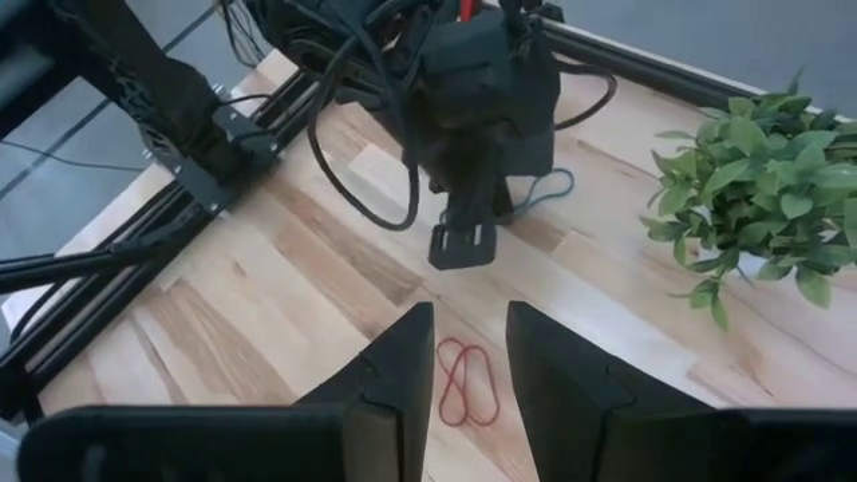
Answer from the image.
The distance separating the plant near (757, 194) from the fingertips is 24 centimeters.
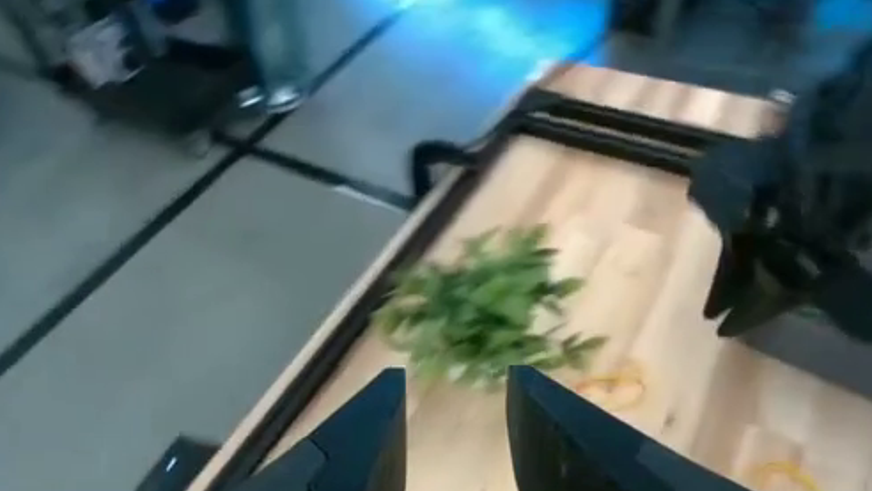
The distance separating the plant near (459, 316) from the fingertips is 33 centimeters.
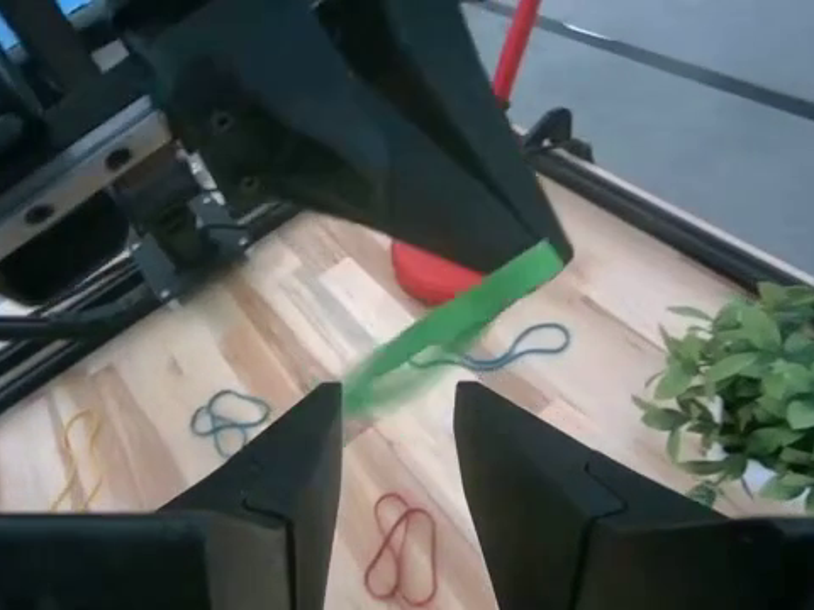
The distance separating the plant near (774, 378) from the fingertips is 27 centimeters.
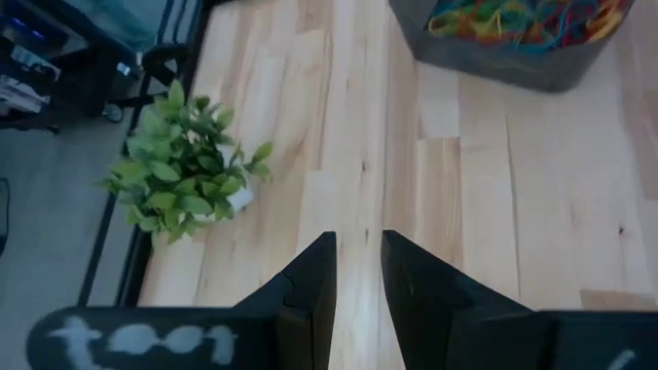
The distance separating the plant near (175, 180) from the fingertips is 25 centimeters.
